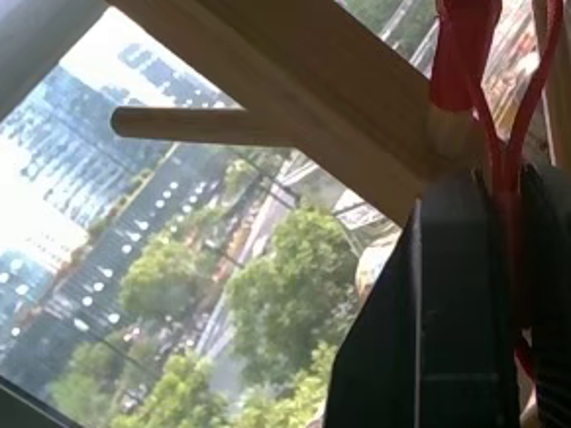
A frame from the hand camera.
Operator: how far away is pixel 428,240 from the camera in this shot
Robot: approx. 76 millimetres
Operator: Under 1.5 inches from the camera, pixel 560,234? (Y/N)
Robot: N
